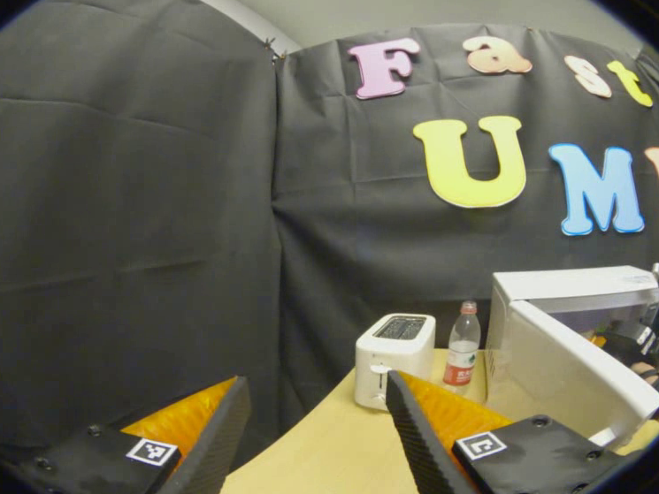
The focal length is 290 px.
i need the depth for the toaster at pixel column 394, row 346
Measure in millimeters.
471 mm

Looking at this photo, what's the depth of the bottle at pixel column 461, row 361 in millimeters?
500 mm

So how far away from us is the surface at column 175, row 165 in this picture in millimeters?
628 mm

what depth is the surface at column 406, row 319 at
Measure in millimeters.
614 mm

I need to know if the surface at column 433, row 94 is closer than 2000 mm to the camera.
yes

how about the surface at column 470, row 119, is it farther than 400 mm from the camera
yes

